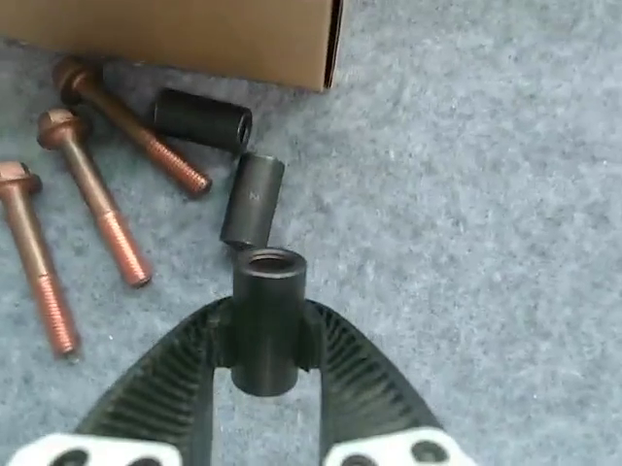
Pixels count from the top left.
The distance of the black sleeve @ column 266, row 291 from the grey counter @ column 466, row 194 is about 0.106 metres.
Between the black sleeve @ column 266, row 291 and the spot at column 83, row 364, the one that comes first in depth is the black sleeve @ column 266, row 291.
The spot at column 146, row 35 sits 0.156 metres from the camera.
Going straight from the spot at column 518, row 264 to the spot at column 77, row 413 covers 0.175 metres.
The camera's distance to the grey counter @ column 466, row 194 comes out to 0.177 metres.
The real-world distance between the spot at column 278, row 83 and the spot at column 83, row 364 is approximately 0.133 metres.
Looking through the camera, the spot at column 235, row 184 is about 0.165 metres away.
